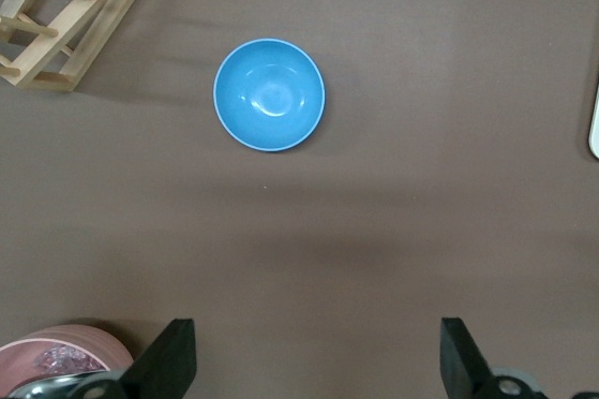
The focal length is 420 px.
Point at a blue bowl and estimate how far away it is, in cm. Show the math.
Pixel: (269, 90)
Edge pixels: (213, 94), (324, 94)
Size in pixels = 324 - 213 = 111 px
Physical size ≈ 13.4 cm
Depth = focal length * physical size / size in pixels = 420 * 13.4 / 111 = 50.7 cm
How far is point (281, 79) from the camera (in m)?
0.537
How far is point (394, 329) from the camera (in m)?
0.611
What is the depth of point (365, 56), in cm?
54.8
